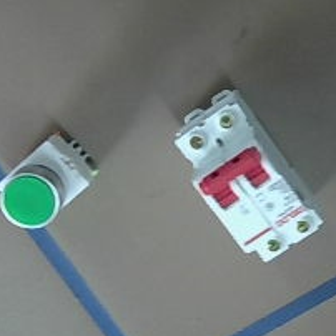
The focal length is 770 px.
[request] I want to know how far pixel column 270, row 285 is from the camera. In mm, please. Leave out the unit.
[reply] 398
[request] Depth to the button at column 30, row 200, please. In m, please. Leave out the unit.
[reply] 0.368
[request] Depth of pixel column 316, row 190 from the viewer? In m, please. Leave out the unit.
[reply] 0.380
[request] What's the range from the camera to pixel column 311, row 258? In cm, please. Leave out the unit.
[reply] 39.1
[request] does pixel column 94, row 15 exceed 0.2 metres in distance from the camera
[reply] Yes.
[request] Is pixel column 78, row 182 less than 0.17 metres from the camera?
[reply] No.
